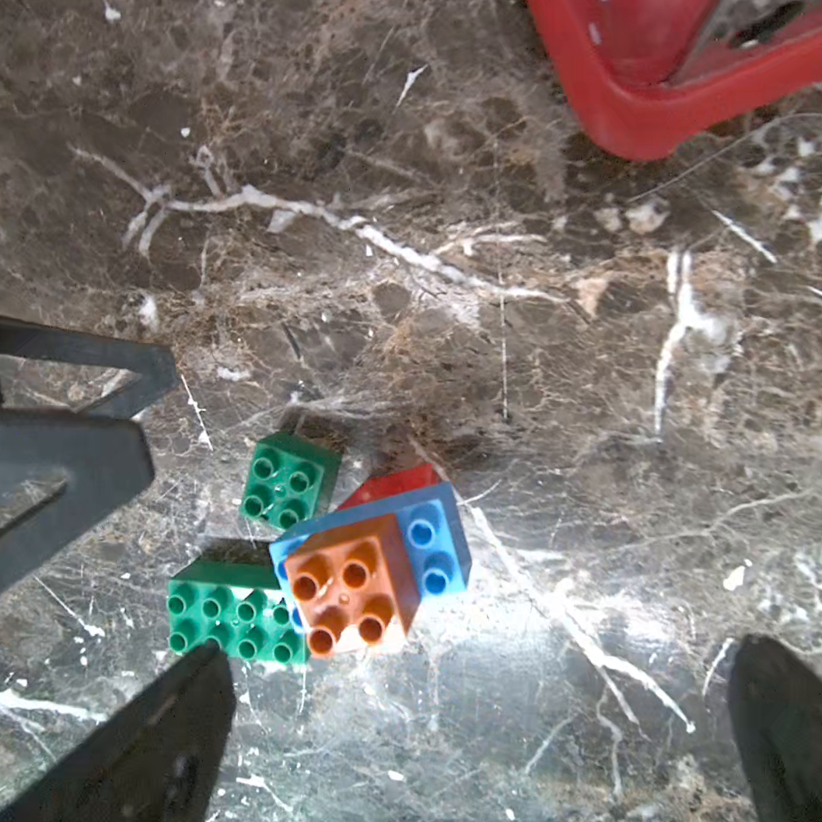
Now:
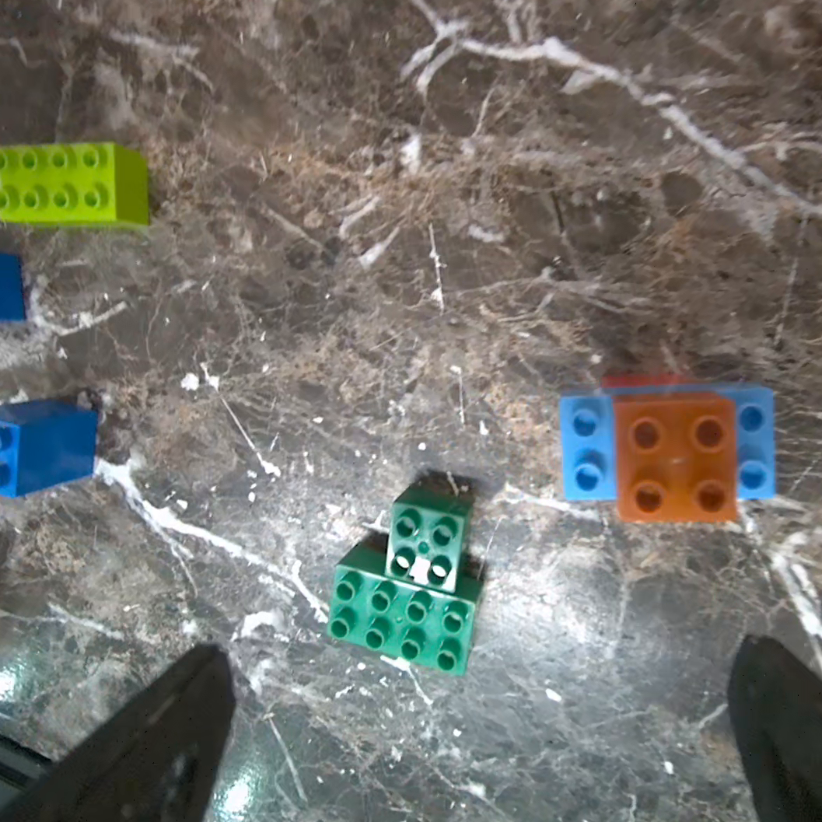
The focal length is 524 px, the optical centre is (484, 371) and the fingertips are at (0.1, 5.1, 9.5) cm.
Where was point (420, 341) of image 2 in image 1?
[199, 483]
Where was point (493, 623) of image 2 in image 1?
[326, 724]
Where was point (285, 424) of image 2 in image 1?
[97, 587]
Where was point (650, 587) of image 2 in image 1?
[454, 657]
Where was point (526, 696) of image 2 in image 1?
[372, 782]
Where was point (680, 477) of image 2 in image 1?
[343, 616]
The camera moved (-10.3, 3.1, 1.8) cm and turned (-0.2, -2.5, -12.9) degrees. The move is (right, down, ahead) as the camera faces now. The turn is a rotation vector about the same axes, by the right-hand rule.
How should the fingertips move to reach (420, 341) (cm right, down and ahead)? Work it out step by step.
Match in image 1: (199, 483)
Lens distortion: small
With the camera's turn undone = (199, 483) rotated by (0.2, 2.5, 12.9) degrees = (211, 416)
Parallax in x = 211 - 420 = -209 px
Pixels from centre = 211 - 484 = -273 px
Depth = (focal length * move right - pixels from centre * move ahead) / parallax = (524 * (-10.3) - (-273) * 1.8) / (-209) = (-5397.2 - (-491.4)) / (-209) = -4905.8 / (-209) = 23.5 cm
Right of the camera = (x - centre x) * depth / focal length = (420 - 484) * 23.5 / 524 = -2.9 cm
Down from the camera = (y - centre y) * depth / focal length = (341 - 371) * 23.5 / 524 = -1.3 cm
From the fingertips = (right, down, depth) - fingertips = (-2.9, -1.3, 23.5) - (0.1, 5.1, 9.5) = (-3.0, -6.4, 14.0) cm
If I closed now, would that point be between the fingertips? no
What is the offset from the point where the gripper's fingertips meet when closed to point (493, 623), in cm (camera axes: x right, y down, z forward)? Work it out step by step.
Match in image 1: (326, 724)
Lens distortion: small
With the camera's turn undone = (326, 724) rotated by (0.2, 2.5, 12.9) degrees = (278, 675)
Parallax in x = 278 - 493 = -215 px
Pixels from centre = 278 - 484 = -206 px
Depth = (focal length * move right - pixels from centre * move ahead) / parallax = (524 * (-10.3) - (-206) * 1.8) / (-215) = (-5397.2 - (-370.8)) / (-215) = -5026.4 / (-215) = 23.4 cm
Right of the camera ≈ 0.4 cm
Down from the camera ≈ 10.5 cm
From the fingertips = (right, down, depth) - fingertips = (0.4, 10.5, 23.4) - (0.1, 5.1, 9.5) = (0.3, 5.4, 13.9) cm
If I closed now, would that point be between the fingertips? no
